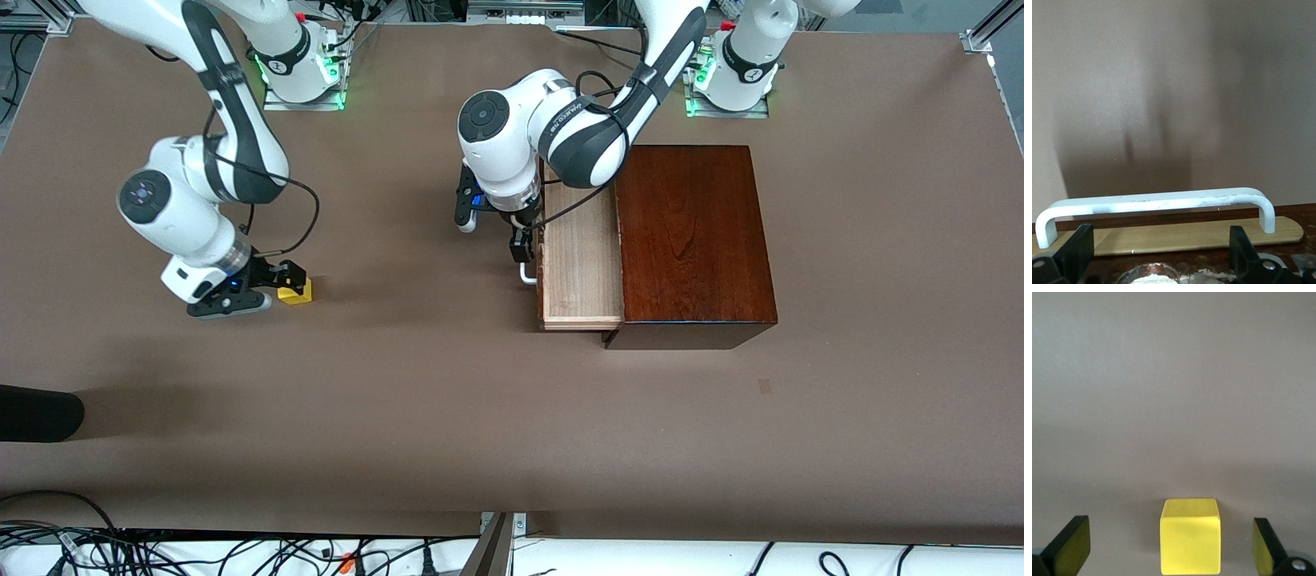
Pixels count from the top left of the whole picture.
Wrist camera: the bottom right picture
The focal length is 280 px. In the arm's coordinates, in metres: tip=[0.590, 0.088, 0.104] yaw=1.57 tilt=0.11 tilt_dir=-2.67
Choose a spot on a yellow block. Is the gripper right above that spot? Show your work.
Yellow block: at (1189, 546)
Going straight down, the gripper lands at: (1185, 482)
Offset right in the image ≈ 0.006 m
Offset up in the image ≈ -0.042 m
Image right, in the arm's axes = (cos(yaw), sin(yaw)) = (cos(1.57), sin(1.57)) = (0.001, 1.000)
Image up, in the arm's axes = (-sin(yaw), cos(yaw)) = (-1.000, 0.001)
Move = offset right × image right + offset up × image up = 0.006 × (0.001, 1.000) + (-0.042) × (-1.000, 0.001) = (0.042, 0.006) m
New position = tip + move = (0.590, 0.088) + (0.042, 0.006) = (0.632, 0.094) m
Length of the move = √(0.042² + 0.006²) = 0.042 m
Lined up (within 0.02 m)? 0.042 ≥ 0.02, so no
